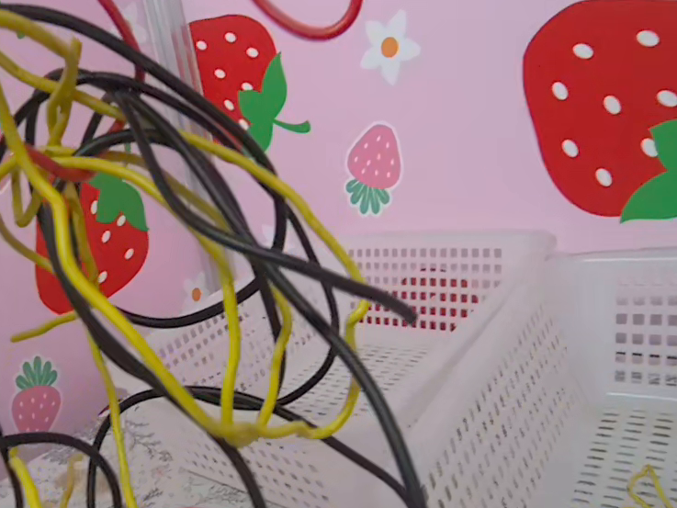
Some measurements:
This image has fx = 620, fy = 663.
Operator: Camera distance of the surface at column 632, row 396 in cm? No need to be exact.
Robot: 53
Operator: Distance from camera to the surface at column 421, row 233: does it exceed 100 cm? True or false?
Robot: false
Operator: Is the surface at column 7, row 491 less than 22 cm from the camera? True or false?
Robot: false
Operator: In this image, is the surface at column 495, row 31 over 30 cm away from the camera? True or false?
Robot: true
